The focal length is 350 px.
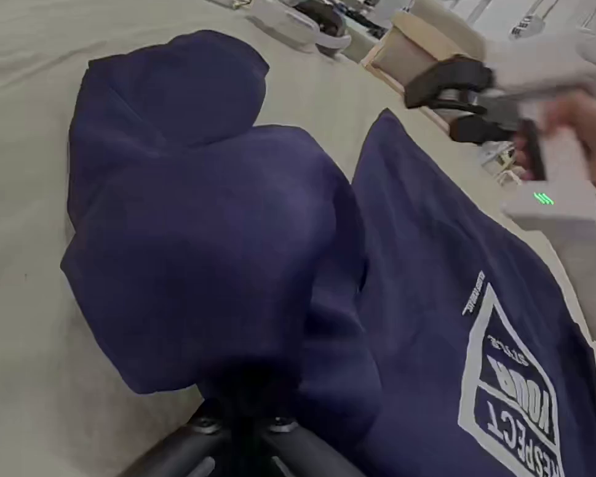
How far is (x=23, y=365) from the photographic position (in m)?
0.09

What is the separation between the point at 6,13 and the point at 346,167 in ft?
1.27

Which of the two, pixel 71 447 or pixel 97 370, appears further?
pixel 97 370

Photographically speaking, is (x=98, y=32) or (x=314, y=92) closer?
(x=98, y=32)

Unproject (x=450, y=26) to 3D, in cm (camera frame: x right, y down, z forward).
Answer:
(56.8, -75.0, 104.8)

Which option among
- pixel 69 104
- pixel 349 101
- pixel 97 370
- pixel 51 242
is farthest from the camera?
pixel 349 101

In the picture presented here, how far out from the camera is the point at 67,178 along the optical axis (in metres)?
0.15

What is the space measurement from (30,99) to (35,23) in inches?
6.24

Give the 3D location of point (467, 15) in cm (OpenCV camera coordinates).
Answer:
(326.0, -406.3, 521.5)

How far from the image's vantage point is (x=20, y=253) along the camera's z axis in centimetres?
11.2

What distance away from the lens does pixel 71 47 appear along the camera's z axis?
231mm

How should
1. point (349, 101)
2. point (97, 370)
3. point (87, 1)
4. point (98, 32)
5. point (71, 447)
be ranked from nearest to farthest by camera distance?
point (71, 447), point (97, 370), point (98, 32), point (87, 1), point (349, 101)

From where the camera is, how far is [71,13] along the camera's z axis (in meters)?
0.28

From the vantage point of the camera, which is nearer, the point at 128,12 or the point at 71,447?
the point at 71,447

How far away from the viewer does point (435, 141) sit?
74.1 cm

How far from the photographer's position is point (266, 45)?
1.699 ft

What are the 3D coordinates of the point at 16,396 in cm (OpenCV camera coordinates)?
(-9.0, 5.1, 8.0)

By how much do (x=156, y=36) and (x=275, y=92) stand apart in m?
0.15

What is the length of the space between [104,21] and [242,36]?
24.0cm

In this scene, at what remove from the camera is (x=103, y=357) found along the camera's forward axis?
105mm

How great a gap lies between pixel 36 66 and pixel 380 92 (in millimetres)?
710

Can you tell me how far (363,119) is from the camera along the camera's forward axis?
48.3 centimetres

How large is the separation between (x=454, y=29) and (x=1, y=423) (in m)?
1.43
